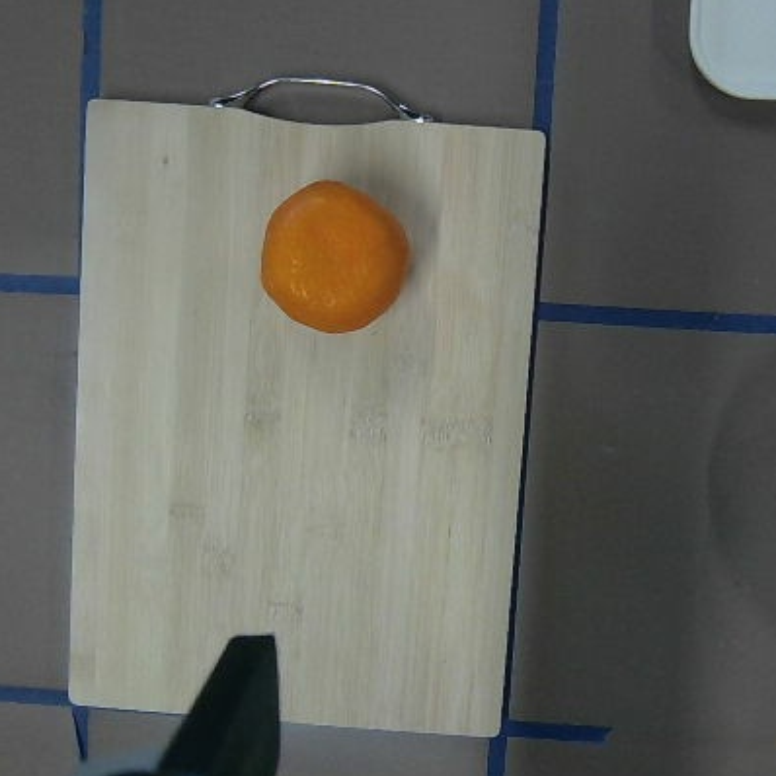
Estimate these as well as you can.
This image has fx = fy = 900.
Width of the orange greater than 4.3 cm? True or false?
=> True.
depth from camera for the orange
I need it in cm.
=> 42.1
